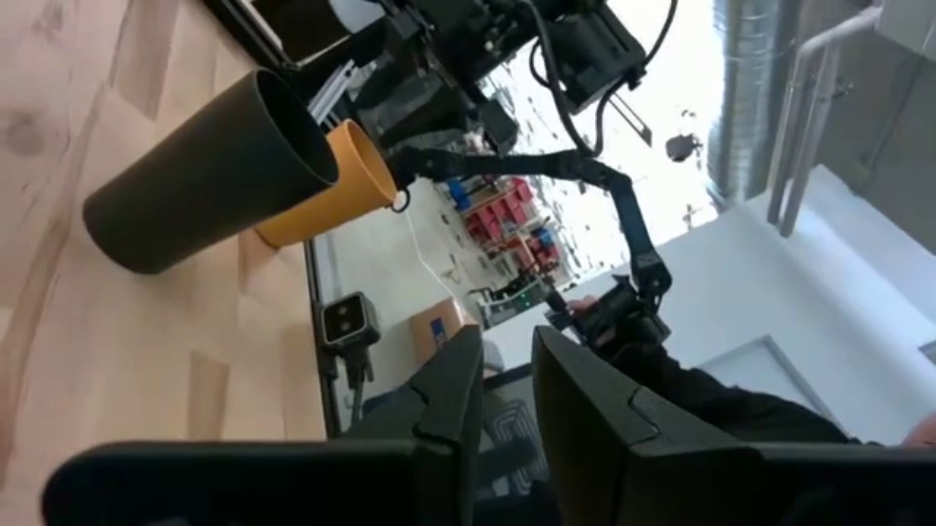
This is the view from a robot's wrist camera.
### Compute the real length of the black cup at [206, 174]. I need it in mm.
146 millimetres.

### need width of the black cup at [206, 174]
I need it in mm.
64 millimetres.

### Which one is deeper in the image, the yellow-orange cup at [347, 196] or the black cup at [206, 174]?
The yellow-orange cup.

